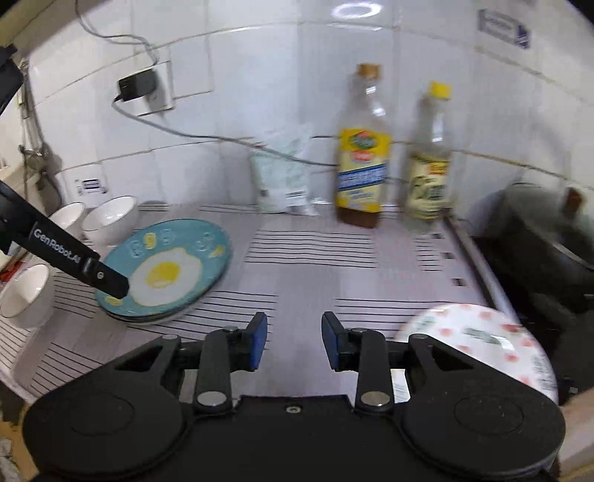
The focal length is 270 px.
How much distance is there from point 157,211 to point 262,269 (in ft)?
0.985

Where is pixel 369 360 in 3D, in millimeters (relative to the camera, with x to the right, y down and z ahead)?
(22, 31, 75)

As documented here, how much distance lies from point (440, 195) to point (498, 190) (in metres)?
0.212

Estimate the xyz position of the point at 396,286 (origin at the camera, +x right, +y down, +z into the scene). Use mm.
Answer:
(134, 41, 343)

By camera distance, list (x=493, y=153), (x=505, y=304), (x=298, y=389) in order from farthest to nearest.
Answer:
(x=493, y=153), (x=505, y=304), (x=298, y=389)

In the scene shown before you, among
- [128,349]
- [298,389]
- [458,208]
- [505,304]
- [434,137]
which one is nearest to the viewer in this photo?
[298,389]

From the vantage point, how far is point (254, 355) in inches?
3.81

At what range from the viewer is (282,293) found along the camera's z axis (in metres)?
0.340

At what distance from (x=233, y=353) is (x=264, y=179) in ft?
1.258

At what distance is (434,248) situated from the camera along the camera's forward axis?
0.404 metres

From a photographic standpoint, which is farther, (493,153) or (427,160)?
(493,153)

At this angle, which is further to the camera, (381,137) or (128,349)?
(381,137)

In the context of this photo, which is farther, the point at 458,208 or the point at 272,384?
the point at 458,208

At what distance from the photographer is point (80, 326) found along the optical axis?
288 millimetres

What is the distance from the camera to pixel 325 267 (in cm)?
37.5

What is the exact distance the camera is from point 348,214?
448 millimetres

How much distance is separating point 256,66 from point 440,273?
43.0cm

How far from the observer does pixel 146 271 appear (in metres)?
0.349

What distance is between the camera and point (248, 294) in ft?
1.116

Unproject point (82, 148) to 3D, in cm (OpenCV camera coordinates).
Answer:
(-48.9, -24.6, 45.4)

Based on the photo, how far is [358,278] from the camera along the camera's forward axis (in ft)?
1.170

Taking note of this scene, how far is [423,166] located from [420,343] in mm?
363

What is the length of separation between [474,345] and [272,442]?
0.998ft
